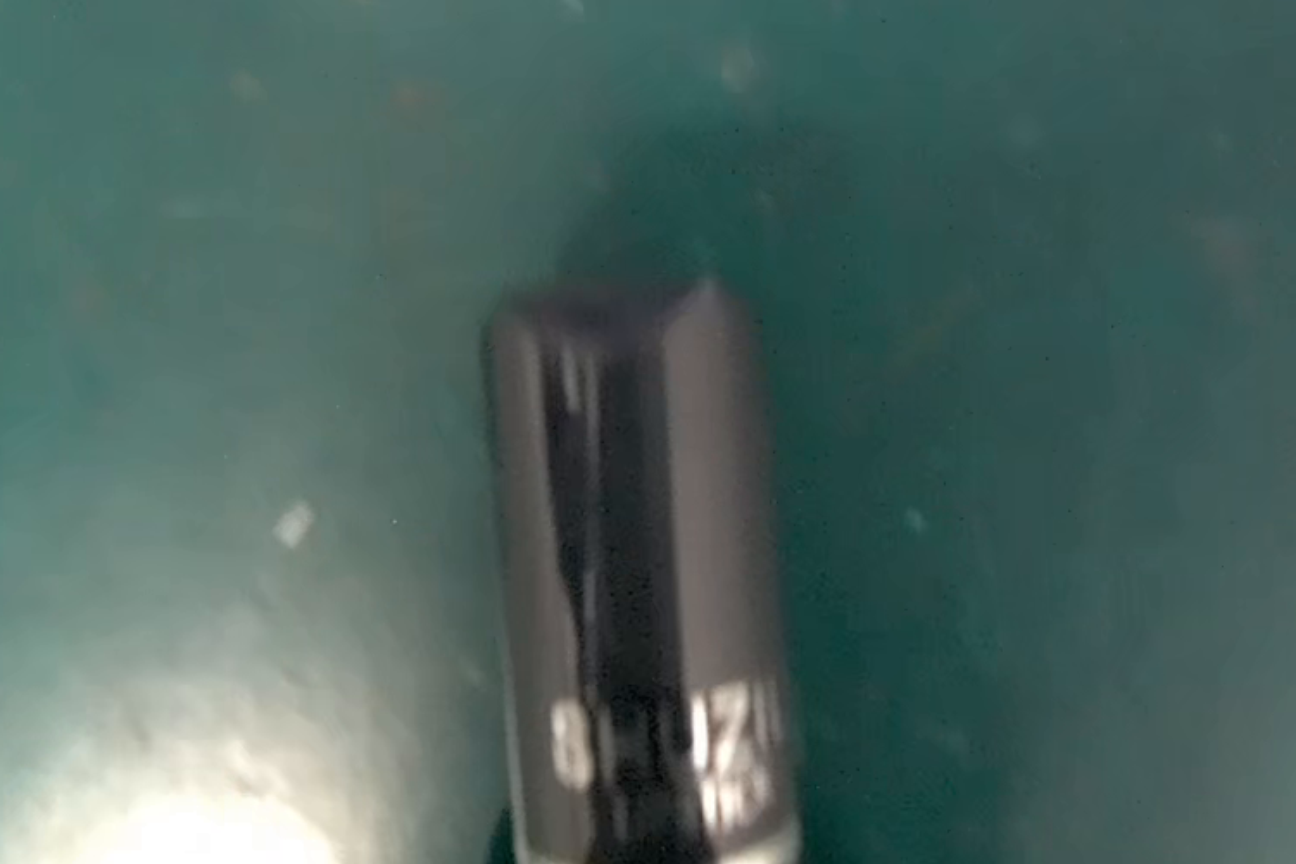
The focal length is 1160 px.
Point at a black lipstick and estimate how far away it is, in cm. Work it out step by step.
Position in the image: (696, 818)
Edges: (514, 841), (798, 822)
Size in pixels = sqrt((798 - 514)^2 + (841 - 822)^2) = 285 px
True size: about 2.0 cm
Distance = focal length * true size / size in pixels = 1160 * 2.0 / 285 = 8.1 cm
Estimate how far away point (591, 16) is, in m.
0.09
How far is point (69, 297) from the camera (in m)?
0.10
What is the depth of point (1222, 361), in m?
0.10
